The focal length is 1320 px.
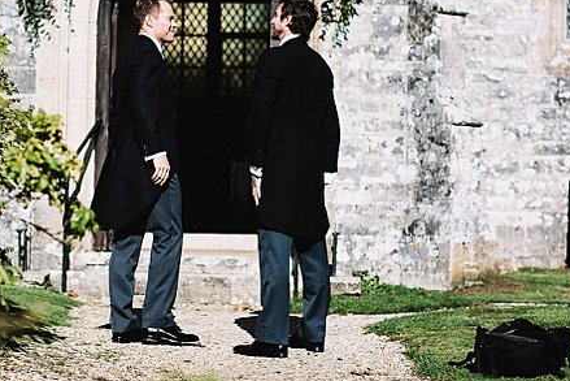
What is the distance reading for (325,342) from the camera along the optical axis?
28.3 feet

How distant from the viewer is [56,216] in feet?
36.3

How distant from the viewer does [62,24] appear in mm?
11311

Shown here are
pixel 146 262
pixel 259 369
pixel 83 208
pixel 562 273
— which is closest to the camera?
pixel 83 208

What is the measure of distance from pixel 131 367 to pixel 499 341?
2049 mm

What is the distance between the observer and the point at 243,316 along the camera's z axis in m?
9.97

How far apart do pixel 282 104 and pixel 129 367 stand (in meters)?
1.93

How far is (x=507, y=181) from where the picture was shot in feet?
46.2

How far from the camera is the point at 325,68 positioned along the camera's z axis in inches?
326

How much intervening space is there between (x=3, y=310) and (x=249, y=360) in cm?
164

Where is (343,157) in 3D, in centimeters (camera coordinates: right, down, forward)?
(49, -27, 1114)

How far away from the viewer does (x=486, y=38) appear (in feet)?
46.3

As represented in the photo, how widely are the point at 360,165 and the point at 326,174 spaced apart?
1.11 ft

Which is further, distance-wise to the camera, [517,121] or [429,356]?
[517,121]

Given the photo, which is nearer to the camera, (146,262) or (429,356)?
(429,356)

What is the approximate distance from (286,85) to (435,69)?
3.25 m

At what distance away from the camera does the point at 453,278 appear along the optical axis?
12.6 metres

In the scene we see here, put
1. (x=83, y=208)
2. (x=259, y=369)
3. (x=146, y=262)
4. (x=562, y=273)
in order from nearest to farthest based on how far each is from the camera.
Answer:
(x=83, y=208) < (x=259, y=369) < (x=146, y=262) < (x=562, y=273)

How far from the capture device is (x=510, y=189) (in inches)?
554

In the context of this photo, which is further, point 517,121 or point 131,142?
point 517,121

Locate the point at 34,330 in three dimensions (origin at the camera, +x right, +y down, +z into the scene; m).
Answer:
(-1.36, 0.77, 7.13)

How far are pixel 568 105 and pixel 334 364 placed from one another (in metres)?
7.14

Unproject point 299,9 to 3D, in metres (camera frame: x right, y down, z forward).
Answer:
(0.09, -1.12, 8.18)
